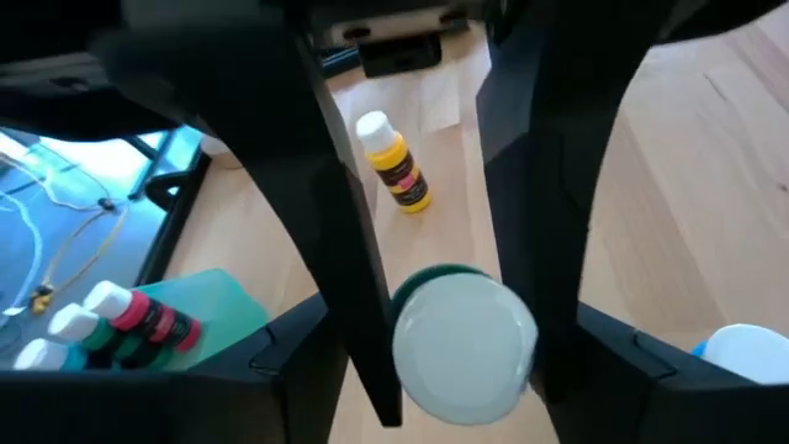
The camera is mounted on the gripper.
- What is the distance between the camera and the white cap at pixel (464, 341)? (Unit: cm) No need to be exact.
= 8
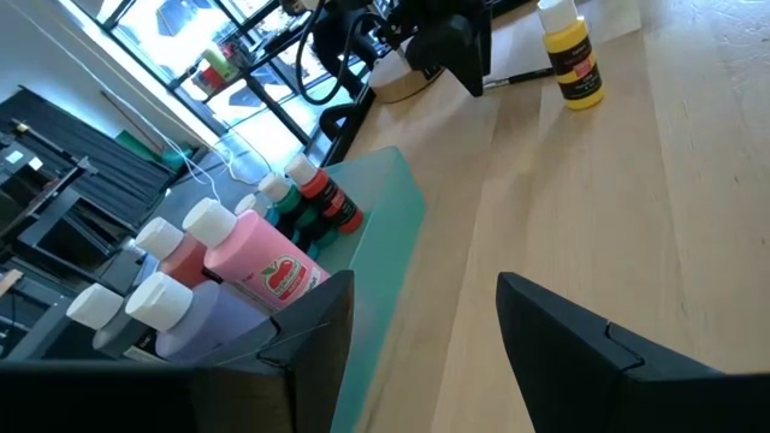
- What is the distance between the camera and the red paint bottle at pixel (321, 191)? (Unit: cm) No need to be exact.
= 41
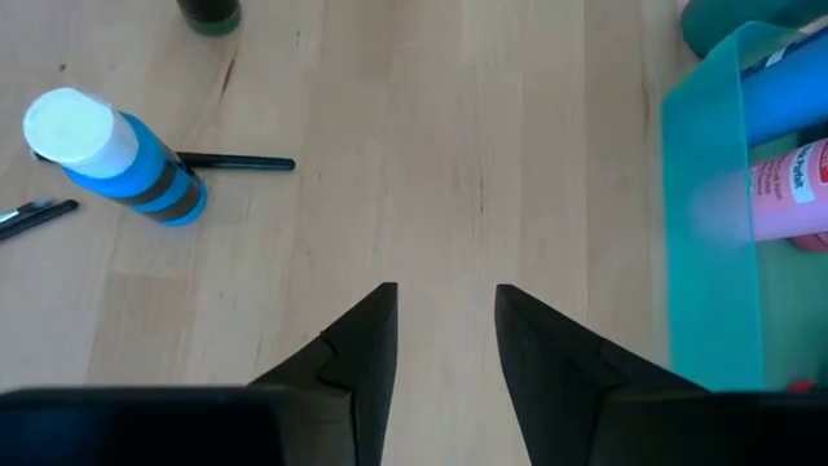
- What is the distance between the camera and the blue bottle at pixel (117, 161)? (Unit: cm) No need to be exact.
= 15
